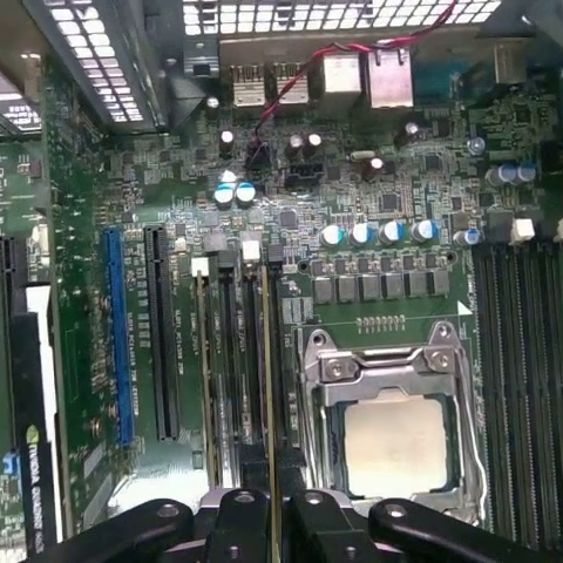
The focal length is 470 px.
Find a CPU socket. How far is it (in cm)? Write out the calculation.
Location: (394, 428)
Edges: (305, 430), (474, 421)
Span in the image = √((474 − 305)² + (430 − 421)²) = 169 px
True span ≈ 7.4 cm
Distance = focal length × true span / span in the image = 470 × 7.4 / 169 = 20.6 cm
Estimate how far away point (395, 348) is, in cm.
20.2
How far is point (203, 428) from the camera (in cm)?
20.1
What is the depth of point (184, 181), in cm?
20.4
